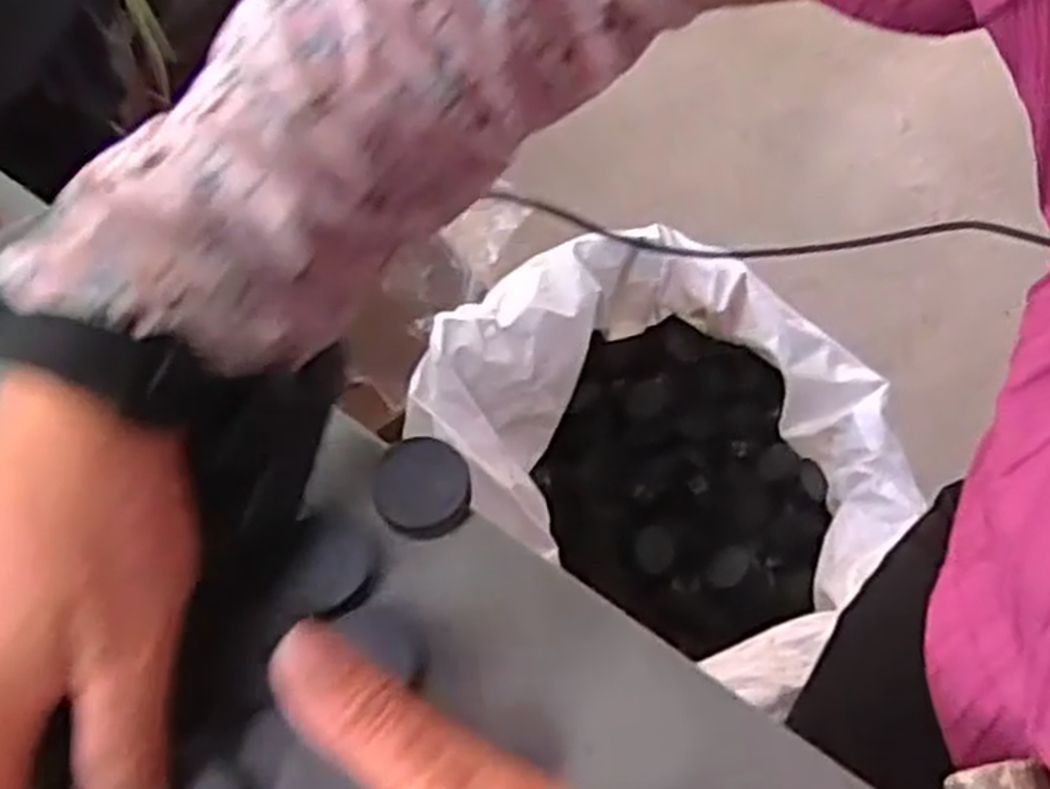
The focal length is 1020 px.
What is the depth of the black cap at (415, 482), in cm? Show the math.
Edge pixels: (421, 437), (421, 540)
Actual size: about 3.5 cm
Apparent size = 540 - 437 = 103 px
Distance = focal length * actual size / apparent size = 1020 * 3.5 / 103 = 34.7 cm
